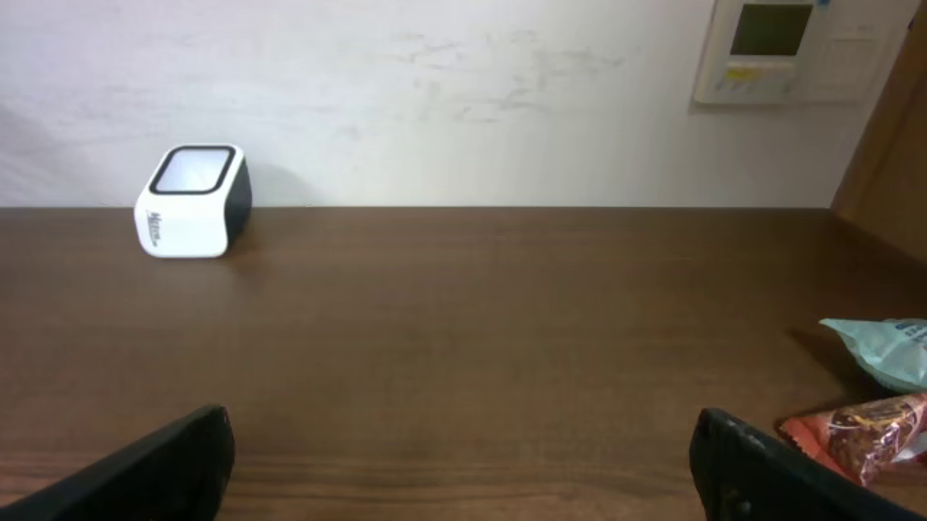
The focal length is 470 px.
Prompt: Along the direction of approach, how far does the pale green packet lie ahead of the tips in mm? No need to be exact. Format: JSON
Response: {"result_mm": 207}

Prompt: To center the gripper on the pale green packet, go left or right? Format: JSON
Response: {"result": "right"}

